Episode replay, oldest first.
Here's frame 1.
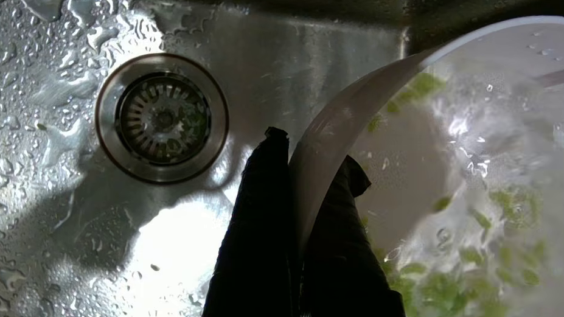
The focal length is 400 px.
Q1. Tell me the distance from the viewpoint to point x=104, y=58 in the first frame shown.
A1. Maybe 33.0 cm.

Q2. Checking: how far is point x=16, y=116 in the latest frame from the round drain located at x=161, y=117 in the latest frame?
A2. About 11.8 cm apart.

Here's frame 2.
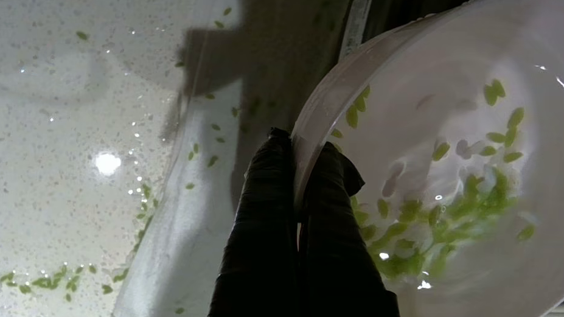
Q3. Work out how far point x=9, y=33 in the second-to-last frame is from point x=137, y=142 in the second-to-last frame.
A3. Somewhere around 12.9 cm.

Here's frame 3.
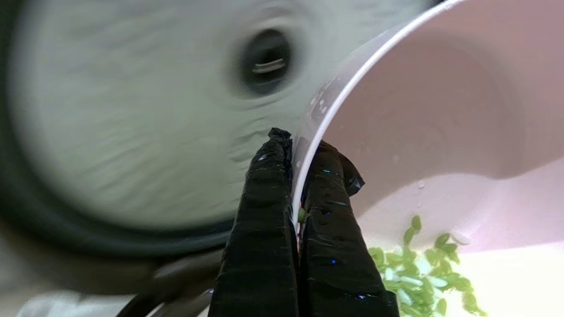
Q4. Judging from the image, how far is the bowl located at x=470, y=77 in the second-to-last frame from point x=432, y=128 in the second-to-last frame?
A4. Somewhere around 2.2 cm.

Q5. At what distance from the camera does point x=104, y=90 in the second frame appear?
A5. That's 32.1 cm.

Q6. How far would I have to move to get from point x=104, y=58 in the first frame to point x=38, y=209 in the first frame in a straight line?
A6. That's roughly 14.2 cm.

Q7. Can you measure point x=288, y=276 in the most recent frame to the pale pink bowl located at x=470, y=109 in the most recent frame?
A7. It's about 11.2 cm.

